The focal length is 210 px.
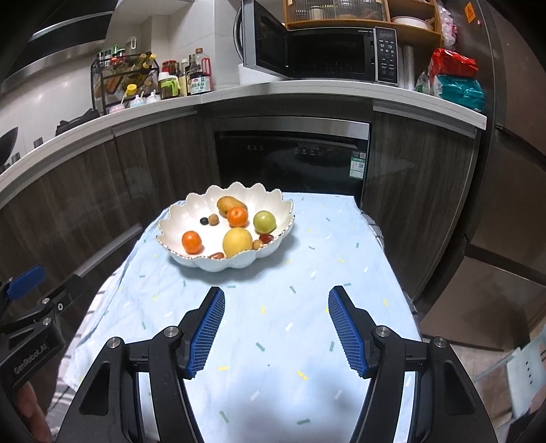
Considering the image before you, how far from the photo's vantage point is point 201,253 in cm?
39.9

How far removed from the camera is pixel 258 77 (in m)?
0.742

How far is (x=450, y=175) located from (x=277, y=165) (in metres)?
0.567

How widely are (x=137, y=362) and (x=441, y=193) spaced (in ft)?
2.260

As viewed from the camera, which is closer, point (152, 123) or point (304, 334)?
point (304, 334)

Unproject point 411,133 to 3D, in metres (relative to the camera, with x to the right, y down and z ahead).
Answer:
(0.360, -0.271, 0.429)

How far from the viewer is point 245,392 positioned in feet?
0.639

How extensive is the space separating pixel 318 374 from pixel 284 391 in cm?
4.6

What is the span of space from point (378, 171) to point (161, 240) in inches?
22.76

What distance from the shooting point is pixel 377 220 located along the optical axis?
0.625 metres

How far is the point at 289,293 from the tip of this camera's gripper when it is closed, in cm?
20.3

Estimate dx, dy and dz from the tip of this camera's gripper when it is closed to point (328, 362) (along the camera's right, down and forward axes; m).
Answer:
(0.065, 0.123, 0.093)

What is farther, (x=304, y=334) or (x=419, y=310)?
(x=419, y=310)

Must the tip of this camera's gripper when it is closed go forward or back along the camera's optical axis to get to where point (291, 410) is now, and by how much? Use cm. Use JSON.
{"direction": "forward", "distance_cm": 4.4}

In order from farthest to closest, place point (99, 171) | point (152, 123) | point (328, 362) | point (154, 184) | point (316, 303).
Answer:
point (154, 184) → point (152, 123) → point (99, 171) → point (316, 303) → point (328, 362)

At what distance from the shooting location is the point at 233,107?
64.6 centimetres

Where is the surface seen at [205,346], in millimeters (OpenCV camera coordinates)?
(-32, 51, 83)

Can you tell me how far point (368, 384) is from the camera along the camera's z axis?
188 mm

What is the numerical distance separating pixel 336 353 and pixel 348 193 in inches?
20.11

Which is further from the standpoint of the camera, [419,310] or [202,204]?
[419,310]

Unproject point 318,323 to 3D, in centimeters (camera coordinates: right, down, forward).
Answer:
(6.0, 12.4, 27.3)

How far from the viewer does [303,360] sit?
22.9 centimetres

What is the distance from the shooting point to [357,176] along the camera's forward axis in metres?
0.581

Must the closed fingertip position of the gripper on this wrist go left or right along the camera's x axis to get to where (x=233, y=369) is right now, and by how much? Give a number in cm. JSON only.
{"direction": "left", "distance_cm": 5.3}

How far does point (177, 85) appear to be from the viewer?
2.302 ft

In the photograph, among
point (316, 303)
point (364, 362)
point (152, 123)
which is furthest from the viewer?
point (152, 123)

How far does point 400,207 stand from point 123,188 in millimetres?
866
